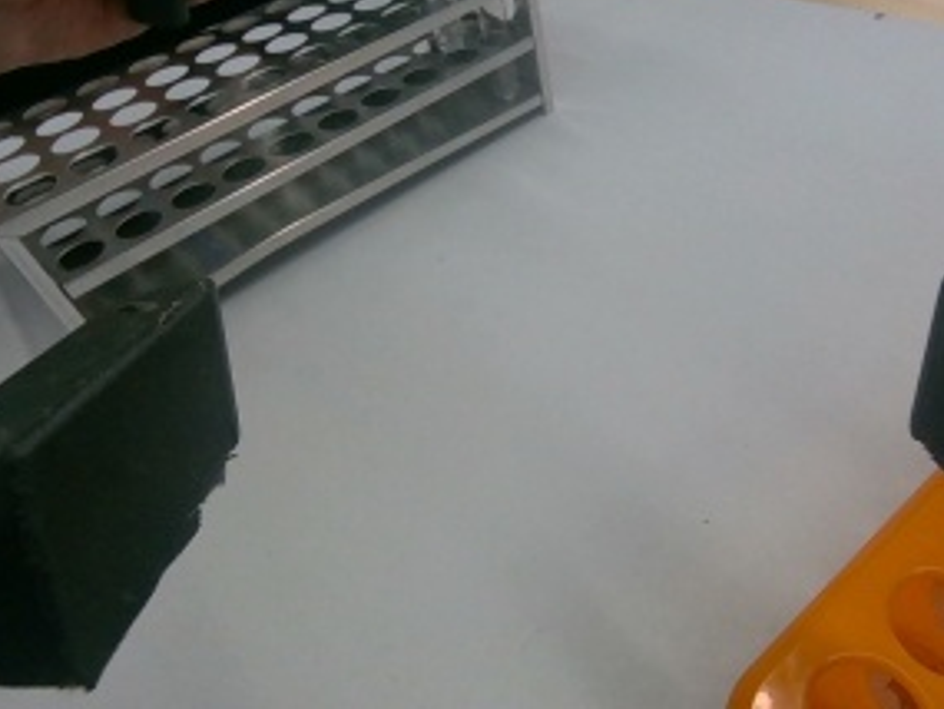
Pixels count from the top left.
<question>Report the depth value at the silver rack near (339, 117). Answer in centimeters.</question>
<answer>31.6</answer>
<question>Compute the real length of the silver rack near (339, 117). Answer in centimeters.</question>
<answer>24.1</answer>
